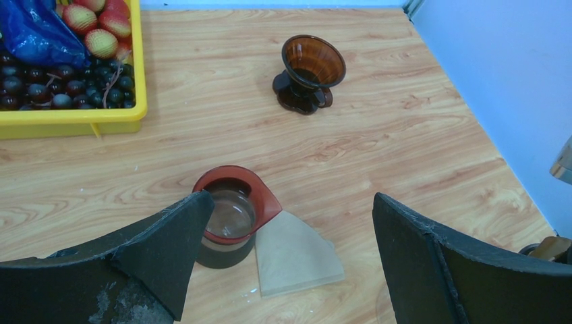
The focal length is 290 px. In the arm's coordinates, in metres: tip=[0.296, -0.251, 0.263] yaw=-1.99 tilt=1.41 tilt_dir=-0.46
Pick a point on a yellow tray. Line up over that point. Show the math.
Yellow tray: at (34, 124)
Where the gripper would land: (233, 275)
Error right in the image ≈ -0.248 m
Error up in the image ≈ 0.142 m
Image right, in the arm's axes = (cos(yaw), sin(yaw)) = (cos(-1.99), sin(-1.99)) = (-0.407, -0.913)
Image up, in the arm's axes = (-sin(yaw), cos(yaw)) = (0.913, -0.407)
Move = error right * image right + error up * image up = -0.248 * (-0.407, -0.913) + 0.142 * (0.913, -0.407) = (0.231, 0.169) m
New position = tip + move = (0.296, -0.251) + (0.231, 0.169) = (0.527, -0.082) m
Length of the move = sqrt(0.231^2 + 0.169^2) = 0.286 m
Lined up already (within 0.02 m)? 0.286 >= 0.02, so no
